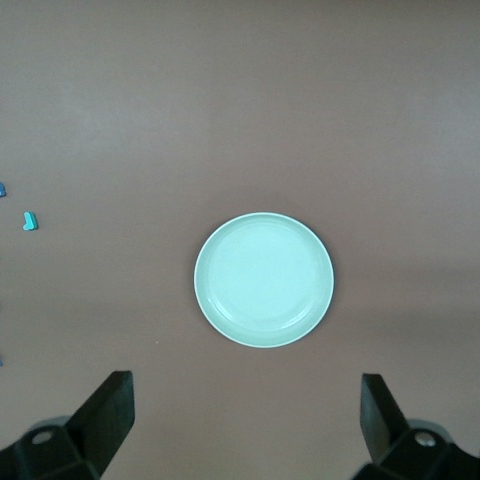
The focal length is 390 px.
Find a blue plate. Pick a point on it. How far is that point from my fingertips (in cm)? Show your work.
Where the fingertips would meet: pixel (251, 382), depth ~ 16.4 cm
Blue plate: pixel (264, 272), depth ~ 56.7 cm
Ahead = object depth - fingertip depth = 56.7 - 16.4 = 40.3 cm
Right of the fingertips ~ -0.7 cm
Down from the fingertips ~ -1.5 cm
Distance = sqrt(ahead**2 + right**2 + down**2) = sqrt(40.3**2 + (-0.7)**2 + (-1.5)**2) = 40.3 cm
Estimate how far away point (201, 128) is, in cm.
53.9
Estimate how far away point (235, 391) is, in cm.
60.6
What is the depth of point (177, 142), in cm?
54.2
